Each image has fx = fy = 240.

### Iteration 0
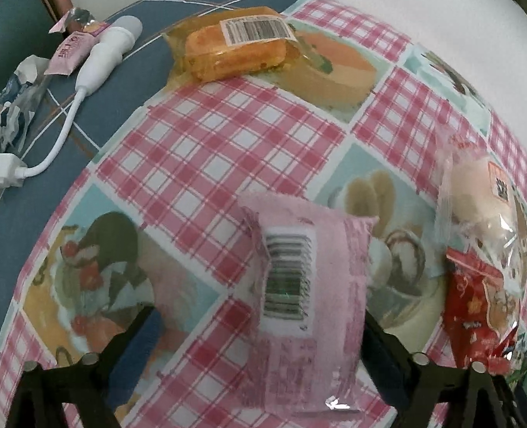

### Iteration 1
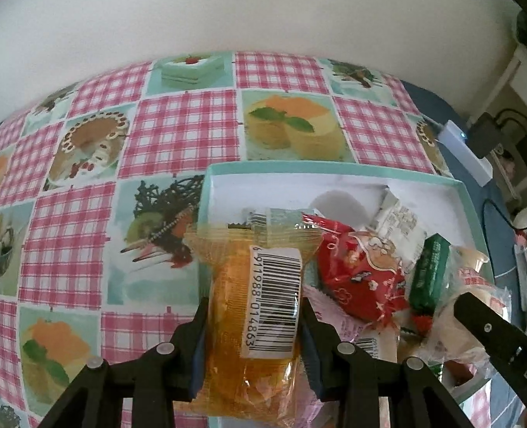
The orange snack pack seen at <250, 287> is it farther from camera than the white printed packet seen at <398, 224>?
Nope.

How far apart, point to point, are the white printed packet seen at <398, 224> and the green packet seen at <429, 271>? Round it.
5 centimetres.

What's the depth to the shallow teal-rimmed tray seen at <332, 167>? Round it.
19 centimetres.

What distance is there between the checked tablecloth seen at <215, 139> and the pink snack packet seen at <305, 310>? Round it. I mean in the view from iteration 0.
11 centimetres.

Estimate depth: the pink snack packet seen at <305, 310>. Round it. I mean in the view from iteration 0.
8 centimetres.

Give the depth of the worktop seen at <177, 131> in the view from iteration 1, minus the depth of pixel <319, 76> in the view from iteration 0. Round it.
6 centimetres.

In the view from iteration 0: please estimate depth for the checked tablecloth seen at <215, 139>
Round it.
14 centimetres.

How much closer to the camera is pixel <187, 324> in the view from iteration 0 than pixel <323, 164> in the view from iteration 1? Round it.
9 centimetres.

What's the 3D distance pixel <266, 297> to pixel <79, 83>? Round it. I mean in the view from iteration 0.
23 centimetres.

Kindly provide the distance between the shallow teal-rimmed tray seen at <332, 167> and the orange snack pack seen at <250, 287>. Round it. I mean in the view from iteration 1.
14 centimetres.

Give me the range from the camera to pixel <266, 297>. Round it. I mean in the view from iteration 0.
8 centimetres.

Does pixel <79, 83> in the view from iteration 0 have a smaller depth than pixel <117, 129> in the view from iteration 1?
Yep.

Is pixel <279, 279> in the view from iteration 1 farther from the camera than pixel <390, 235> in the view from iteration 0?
Nope.

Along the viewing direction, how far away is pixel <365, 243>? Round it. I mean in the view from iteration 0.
8 centimetres.

